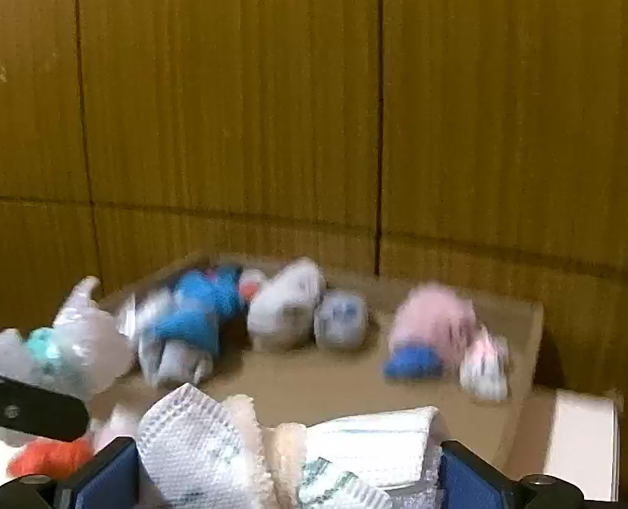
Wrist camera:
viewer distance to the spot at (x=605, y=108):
35.0 cm
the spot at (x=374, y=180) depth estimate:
44.7 cm
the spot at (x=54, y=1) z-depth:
53.4 cm
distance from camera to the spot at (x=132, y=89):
52.6 cm
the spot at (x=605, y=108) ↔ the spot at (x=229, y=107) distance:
30.7 cm
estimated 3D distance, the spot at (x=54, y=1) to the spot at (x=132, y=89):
15.8 cm
